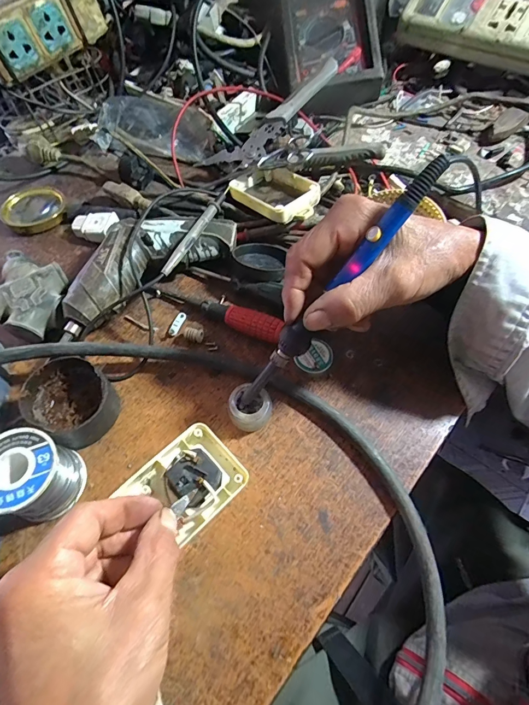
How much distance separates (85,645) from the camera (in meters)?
0.159

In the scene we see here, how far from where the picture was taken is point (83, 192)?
43.7 cm

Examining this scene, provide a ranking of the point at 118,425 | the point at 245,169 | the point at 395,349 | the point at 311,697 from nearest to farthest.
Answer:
the point at 118,425
the point at 395,349
the point at 245,169
the point at 311,697

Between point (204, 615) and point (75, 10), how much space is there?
0.576 m

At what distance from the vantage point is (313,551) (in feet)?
0.829

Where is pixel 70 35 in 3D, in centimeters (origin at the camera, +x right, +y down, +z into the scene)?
(-21.0, -34.2, 39.8)

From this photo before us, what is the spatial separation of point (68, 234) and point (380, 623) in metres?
0.593

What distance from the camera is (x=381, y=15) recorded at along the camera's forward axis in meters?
0.566

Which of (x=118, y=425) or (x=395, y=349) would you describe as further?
(x=395, y=349)

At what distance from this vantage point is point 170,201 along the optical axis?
398 millimetres

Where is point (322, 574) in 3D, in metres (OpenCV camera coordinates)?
(0.039, 0.148, 0.246)

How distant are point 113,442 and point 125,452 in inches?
0.55

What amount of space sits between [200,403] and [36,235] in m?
0.277

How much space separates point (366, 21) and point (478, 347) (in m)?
0.436

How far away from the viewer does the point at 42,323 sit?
31.8cm

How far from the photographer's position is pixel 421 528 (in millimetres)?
251

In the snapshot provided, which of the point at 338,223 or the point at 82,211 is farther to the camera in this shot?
the point at 82,211

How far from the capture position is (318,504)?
26.8cm

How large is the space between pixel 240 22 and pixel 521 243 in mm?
466

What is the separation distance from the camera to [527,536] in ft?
1.620

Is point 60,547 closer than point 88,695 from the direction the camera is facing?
No

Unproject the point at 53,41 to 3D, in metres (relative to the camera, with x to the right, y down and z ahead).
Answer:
(-0.225, -0.331, 0.392)

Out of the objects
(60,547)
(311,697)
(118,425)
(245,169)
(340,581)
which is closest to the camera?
(60,547)
